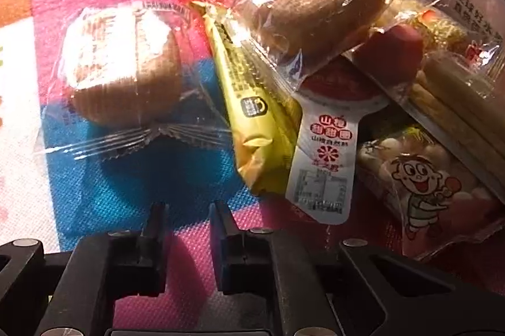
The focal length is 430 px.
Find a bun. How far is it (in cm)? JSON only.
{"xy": [121, 56], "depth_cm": 19.8}
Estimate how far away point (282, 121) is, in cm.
17.9
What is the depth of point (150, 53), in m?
0.197
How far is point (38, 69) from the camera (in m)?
0.250
